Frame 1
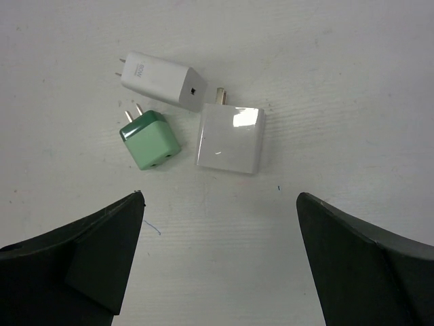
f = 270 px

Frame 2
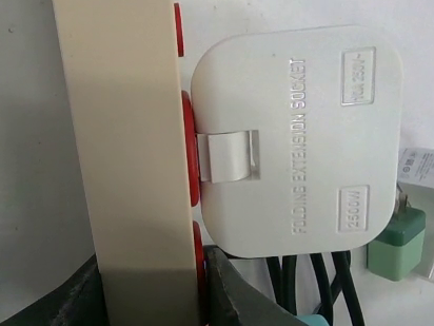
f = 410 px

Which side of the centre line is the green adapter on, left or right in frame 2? right
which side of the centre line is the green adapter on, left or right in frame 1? left
